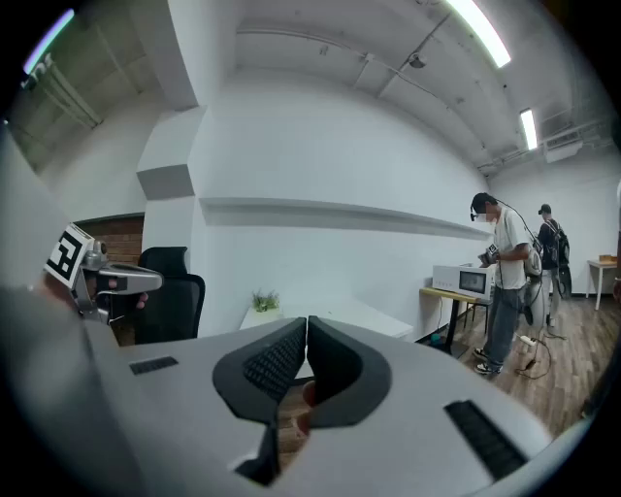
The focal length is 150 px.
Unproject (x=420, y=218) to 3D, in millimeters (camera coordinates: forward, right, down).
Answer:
(1366, 1173, -281)

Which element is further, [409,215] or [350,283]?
[409,215]

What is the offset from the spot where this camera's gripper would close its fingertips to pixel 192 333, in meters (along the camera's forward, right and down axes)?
(0.454, -0.611, 0.405)

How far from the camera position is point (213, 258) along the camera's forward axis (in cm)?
91.5

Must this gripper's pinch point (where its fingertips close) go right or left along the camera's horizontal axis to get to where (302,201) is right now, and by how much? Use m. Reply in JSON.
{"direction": "left", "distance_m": 0.063}

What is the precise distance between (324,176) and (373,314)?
0.979m

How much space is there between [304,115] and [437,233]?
79.33 inches

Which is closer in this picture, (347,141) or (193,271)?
(193,271)

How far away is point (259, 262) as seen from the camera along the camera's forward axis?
0.995m

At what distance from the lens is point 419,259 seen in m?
1.418

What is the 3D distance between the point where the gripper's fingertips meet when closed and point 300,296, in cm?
100.0

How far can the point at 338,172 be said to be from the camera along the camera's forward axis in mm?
1041

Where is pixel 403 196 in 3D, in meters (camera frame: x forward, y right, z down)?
(1.210, 0.850, -0.453)

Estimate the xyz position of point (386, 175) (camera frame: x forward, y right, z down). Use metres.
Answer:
(1.179, 0.676, -0.635)

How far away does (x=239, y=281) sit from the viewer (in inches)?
37.27

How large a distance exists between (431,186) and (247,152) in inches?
75.44

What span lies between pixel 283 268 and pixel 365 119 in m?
1.674

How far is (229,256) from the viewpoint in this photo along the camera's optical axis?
945 mm

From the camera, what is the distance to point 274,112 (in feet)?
3.116

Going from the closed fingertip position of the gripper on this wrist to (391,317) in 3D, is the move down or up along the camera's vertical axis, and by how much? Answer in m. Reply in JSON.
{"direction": "down", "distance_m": 0.351}

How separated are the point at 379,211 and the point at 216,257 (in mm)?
1345

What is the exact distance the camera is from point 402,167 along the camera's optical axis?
126.0cm

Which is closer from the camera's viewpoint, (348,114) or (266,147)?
(266,147)

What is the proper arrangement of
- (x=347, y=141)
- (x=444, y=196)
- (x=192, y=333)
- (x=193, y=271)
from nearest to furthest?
(x=192, y=333) → (x=193, y=271) → (x=347, y=141) → (x=444, y=196)

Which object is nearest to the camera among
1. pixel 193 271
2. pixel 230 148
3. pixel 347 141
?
pixel 193 271

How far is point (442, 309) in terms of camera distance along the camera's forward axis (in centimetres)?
150.2

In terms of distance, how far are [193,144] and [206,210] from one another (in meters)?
0.451
